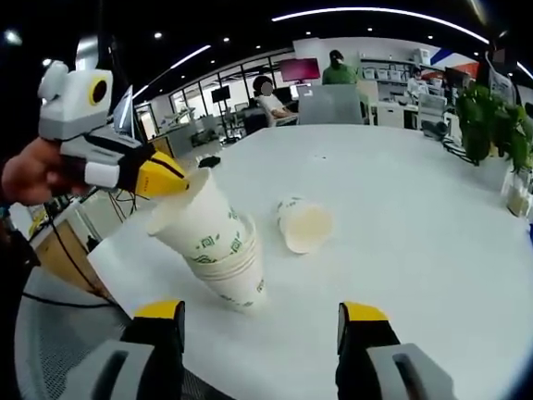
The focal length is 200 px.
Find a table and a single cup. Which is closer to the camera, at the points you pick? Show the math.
Table: at (407, 185), depth ≈ 35.2 cm
Single cup: at (302, 224), depth ≈ 26.3 cm
Compare the depths: 26.3 < 35.2
Closer: single cup
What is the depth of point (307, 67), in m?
2.271
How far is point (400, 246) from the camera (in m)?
0.233
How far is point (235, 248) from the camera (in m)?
0.155
